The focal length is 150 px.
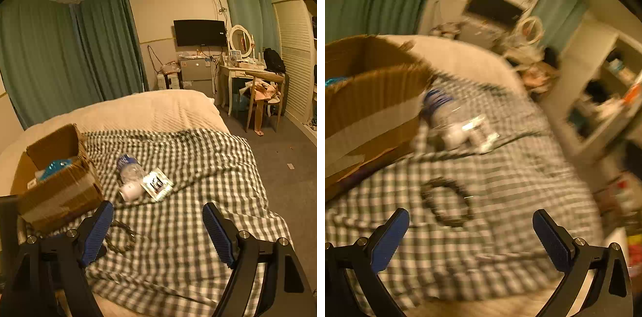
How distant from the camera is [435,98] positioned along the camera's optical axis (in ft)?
0.828

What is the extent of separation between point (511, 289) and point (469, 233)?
0.096 metres

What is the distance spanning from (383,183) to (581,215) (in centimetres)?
33.3

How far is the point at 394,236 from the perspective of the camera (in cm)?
7.1

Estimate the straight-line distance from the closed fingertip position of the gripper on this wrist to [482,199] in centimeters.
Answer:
10.1

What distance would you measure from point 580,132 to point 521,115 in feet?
7.149

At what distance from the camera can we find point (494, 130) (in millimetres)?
325

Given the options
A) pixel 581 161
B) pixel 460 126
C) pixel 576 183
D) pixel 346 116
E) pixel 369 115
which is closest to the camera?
pixel 346 116

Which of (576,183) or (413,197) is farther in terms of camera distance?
(576,183)

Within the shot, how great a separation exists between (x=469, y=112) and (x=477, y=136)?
0.090 meters

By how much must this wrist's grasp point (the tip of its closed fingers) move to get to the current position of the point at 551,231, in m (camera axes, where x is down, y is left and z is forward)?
(0.001, -0.053, -0.052)

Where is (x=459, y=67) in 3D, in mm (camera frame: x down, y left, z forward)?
(-291, 69, 411)

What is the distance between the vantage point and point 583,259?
0.049 m

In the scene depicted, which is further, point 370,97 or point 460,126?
point 460,126

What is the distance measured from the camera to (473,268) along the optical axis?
14.9 centimetres

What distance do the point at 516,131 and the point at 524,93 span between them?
0.720ft

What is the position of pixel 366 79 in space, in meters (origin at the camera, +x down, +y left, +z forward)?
(-0.060, 0.083, 0.073)

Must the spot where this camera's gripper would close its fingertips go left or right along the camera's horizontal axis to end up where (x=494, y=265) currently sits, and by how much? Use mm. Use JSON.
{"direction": "right", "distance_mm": 29}

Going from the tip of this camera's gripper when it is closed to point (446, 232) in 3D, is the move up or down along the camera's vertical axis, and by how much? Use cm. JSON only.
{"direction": "down", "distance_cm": 5.1}

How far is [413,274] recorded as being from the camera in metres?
0.119

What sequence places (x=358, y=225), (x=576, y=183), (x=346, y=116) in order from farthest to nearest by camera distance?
(x=576, y=183) > (x=358, y=225) > (x=346, y=116)

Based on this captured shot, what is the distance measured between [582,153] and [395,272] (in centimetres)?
230.0

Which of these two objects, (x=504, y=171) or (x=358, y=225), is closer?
(x=358, y=225)

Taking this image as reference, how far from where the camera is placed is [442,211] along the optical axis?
0.190 meters

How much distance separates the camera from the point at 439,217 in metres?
0.182

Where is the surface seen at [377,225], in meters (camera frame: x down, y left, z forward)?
(0.079, 0.125, 0.132)

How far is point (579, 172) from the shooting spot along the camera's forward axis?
1.675 meters
